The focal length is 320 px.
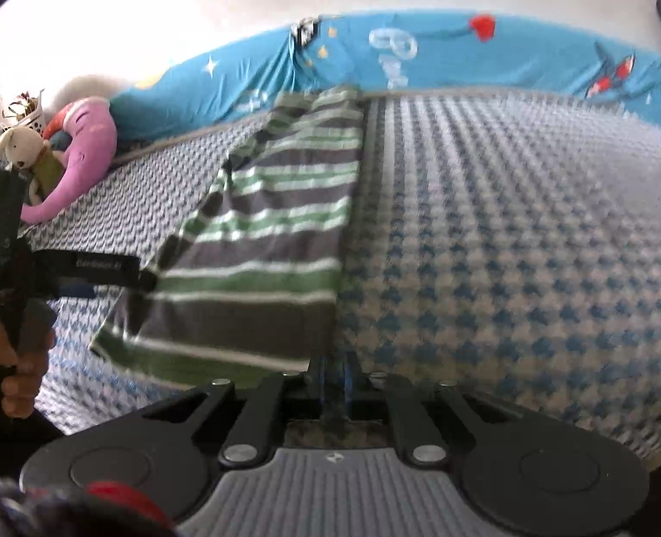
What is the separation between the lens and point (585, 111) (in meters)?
0.378

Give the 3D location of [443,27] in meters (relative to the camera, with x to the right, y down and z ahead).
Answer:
(0.188, -0.412, 0.411)

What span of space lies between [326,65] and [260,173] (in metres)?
0.314

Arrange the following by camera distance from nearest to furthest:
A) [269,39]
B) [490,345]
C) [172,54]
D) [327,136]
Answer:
[490,345] < [327,136] < [269,39] < [172,54]

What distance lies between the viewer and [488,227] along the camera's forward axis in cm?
23.8

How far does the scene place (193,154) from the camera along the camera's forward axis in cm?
50.1

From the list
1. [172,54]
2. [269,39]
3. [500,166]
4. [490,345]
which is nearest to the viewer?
[490,345]

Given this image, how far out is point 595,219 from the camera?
219mm

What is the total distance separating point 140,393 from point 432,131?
0.415m

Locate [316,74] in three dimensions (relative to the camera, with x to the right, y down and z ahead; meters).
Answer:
(-0.026, -0.355, 0.516)

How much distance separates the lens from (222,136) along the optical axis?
20.61 inches

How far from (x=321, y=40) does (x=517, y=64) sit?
0.345 metres

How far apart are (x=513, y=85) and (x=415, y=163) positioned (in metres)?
0.314

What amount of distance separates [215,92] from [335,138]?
0.396m

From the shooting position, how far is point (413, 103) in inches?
17.67

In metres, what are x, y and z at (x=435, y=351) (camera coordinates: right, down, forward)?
(0.061, 0.048, 0.177)

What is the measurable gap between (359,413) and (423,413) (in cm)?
2.3

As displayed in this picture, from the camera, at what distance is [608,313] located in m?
0.160

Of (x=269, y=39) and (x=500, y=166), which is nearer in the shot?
(x=500, y=166)

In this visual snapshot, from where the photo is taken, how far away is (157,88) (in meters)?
0.603

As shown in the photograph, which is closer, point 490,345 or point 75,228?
point 490,345

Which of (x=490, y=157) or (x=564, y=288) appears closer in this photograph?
(x=564, y=288)

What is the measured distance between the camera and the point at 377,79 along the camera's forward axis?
1.613 feet
